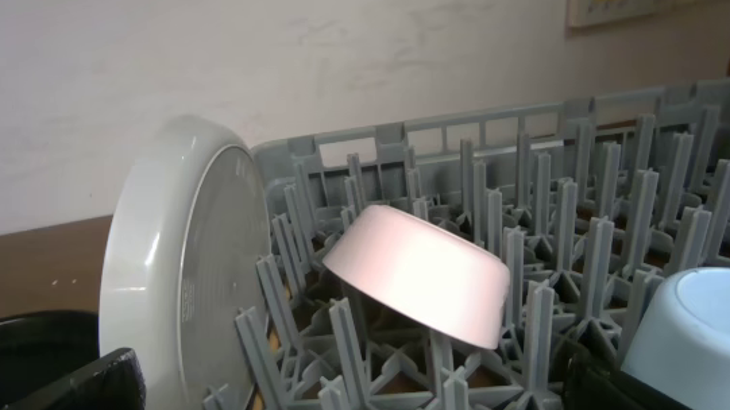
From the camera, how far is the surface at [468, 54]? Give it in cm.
about 58.4cm
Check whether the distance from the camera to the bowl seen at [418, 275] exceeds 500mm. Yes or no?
no
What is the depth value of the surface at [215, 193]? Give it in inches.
about 9.4in
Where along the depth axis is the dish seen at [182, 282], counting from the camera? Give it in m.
about 0.197m
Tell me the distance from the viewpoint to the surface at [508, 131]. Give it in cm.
about 49.9cm
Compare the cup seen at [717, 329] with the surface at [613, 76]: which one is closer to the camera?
the cup seen at [717, 329]
